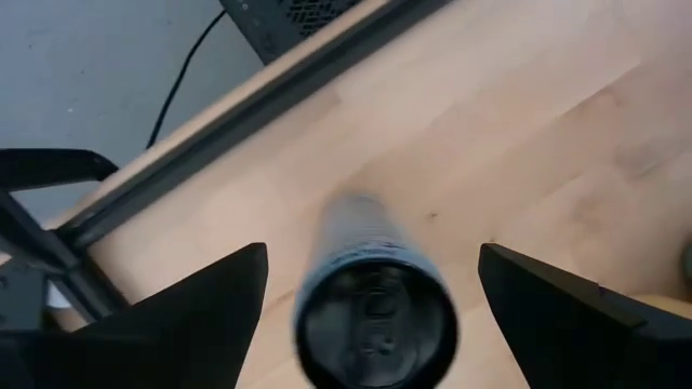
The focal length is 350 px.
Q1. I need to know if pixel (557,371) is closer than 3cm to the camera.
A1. Nope

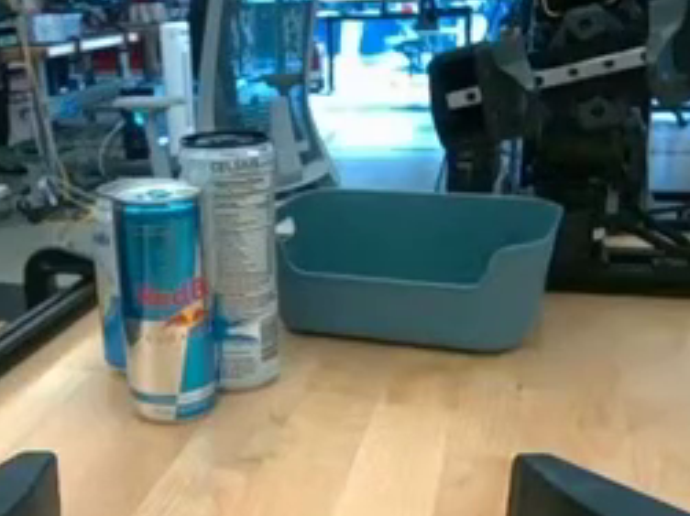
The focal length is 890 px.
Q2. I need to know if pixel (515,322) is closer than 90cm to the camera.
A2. Yep

